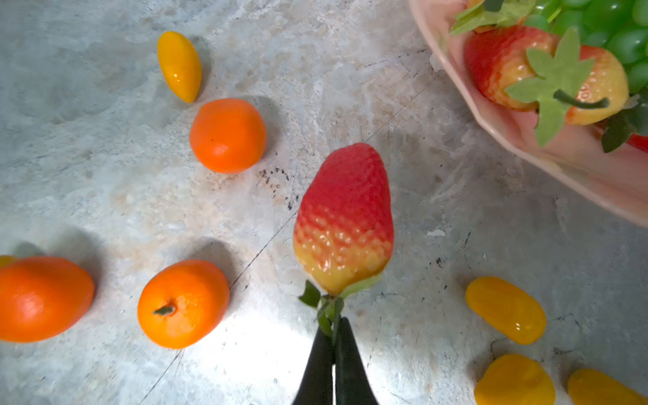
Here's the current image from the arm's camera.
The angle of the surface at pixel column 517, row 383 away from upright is 79 deg.
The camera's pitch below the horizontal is 83 deg.
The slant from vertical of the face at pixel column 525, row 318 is 88 deg.
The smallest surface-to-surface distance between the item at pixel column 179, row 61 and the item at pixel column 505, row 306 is 199mm.
